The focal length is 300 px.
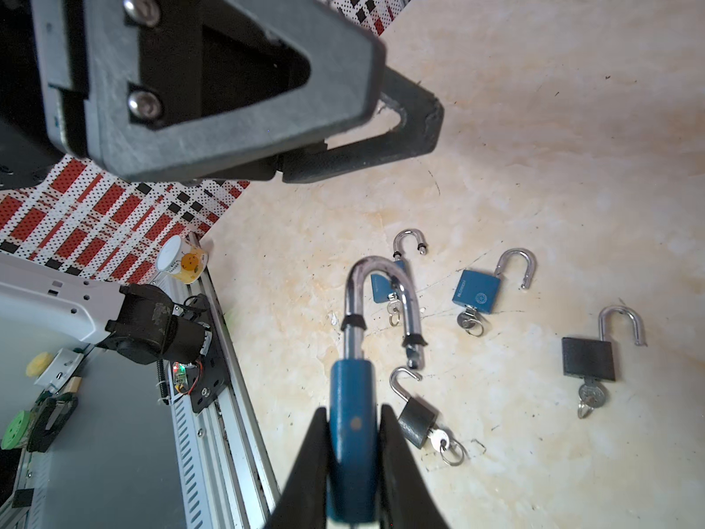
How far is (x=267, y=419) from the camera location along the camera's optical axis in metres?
0.378

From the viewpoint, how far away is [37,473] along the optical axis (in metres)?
0.595

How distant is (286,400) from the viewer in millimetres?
375

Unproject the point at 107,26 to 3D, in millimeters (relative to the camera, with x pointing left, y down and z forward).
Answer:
(62, -57, 73)

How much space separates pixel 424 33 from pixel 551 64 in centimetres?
27.1

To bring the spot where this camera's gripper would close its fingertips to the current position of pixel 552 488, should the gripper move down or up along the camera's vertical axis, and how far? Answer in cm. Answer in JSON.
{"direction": "down", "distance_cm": 10.7}

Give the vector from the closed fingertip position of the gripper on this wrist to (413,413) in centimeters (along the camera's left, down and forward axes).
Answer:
(-6.0, 8.3, 18.9)

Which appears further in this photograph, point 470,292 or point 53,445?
point 53,445

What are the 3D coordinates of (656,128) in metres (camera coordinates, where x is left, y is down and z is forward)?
(-0.296, -0.124, 0.289)

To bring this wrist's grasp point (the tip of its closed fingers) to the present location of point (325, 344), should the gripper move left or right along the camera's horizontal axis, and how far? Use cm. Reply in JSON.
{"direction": "left", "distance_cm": 3.2}

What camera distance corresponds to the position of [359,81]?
0.062 meters

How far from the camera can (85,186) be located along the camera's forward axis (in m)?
0.558

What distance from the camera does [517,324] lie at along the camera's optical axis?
0.922ft

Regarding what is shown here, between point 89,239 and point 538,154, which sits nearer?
point 538,154

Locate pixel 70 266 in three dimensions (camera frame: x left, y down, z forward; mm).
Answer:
(592, 3, 613)

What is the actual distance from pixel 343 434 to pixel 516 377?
24.6 centimetres

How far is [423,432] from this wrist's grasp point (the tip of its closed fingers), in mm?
211

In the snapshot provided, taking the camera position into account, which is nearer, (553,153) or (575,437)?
(575,437)

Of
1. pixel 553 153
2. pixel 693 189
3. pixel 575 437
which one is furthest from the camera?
pixel 553 153

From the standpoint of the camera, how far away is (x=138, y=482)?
44.2 cm

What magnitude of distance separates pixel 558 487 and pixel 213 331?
467 mm

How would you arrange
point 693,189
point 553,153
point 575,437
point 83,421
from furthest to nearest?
point 83,421, point 553,153, point 693,189, point 575,437

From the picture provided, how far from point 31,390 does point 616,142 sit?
3.829ft

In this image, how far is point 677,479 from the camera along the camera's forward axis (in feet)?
0.651

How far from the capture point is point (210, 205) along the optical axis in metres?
0.699

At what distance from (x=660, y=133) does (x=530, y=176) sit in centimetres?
11.1

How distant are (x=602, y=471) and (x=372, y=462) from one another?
244mm
